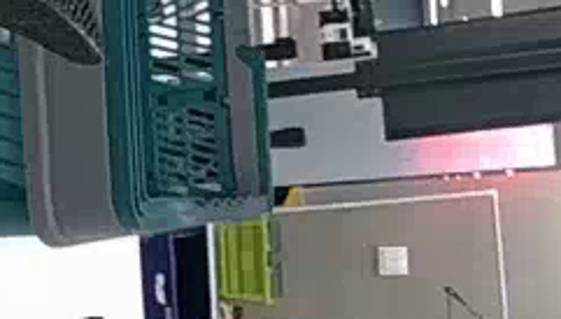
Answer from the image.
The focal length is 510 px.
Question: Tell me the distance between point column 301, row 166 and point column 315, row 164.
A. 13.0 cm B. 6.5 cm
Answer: B.

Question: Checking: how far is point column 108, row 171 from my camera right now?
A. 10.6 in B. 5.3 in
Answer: A.

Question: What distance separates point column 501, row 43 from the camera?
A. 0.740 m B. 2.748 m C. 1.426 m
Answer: C.

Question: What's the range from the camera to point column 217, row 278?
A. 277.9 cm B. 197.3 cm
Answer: B.

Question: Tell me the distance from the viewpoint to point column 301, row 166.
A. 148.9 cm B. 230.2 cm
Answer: B.

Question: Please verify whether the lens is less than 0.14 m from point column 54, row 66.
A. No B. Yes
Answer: A.

